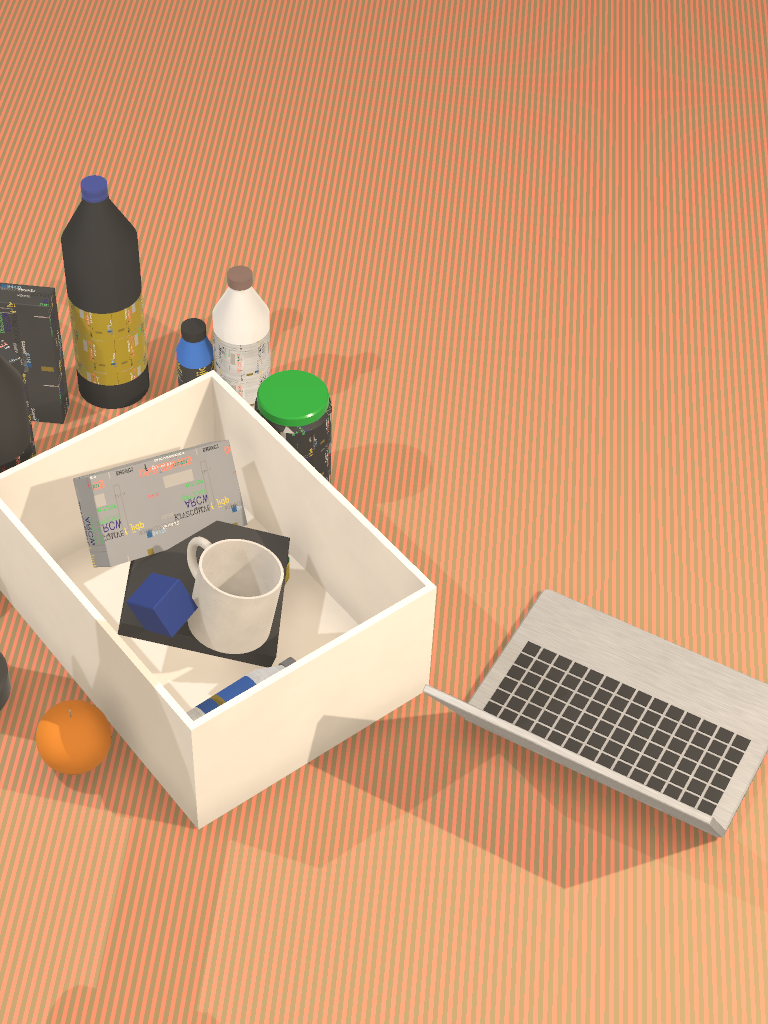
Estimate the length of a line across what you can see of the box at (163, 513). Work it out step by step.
True size ≈ 9.9 cm
Endpoints: (148, 458), (172, 546)
Apparent size = √((172 - 148)² + (546 - 458)²) = 91 px
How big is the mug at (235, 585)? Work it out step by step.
True size ≈ 11.9 cm
Endpoints: (235, 539), (235, 653)
Apparent size = 653 - 539 = 114 px
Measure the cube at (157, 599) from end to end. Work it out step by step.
True size ≈ 5.8 cm
Endpoints: (141, 585), (183, 623)
Apparent size = √((183 - 141)² + (623 - 585)²) = 57 px
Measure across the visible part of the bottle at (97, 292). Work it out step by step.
True size ≈ 8.6 cm
Endpoints: (67, 295), (141, 288)
Apparent size = √((141 - 67)² + (295 - 288)²) = 74 px
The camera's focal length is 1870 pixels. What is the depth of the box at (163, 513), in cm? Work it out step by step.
Distance = focal length · true size / apparent size = 1870 · 9.9 / 91 = 203.4 cm
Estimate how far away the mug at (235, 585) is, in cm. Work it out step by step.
Distance = focal length · true size / apparent size = 1870 · 11.9 / 114 = 195.2 cm
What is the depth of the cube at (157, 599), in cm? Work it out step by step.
Distance = focal length · true size / apparent size = 1870 · 5.8 / 57 = 190.3 cm
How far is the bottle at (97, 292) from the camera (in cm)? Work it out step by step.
Distance = focal length · true size / apparent size = 1870 · 8.6 / 74 = 217.3 cm
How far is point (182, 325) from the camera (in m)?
2.233
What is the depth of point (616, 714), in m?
1.995
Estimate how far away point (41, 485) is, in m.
2.033
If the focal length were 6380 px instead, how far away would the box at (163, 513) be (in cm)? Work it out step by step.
Distance = focal length · true size / apparent size = 6380 · 9.9 / 91 = 694.1 cm
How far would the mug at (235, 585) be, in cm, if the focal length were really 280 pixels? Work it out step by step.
Distance = focal length · true size / apparent size = 280 · 11.9 / 114 = 29.2 cm
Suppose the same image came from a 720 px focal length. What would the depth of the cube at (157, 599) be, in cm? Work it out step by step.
Distance = focal length · true size / apparent size = 720 · 5.8 / 57 = 73.3 cm
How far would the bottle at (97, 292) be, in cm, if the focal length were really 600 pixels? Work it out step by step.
Distance = focal length · true size / apparent size = 600 · 8.6 / 74 = 69.7 cm
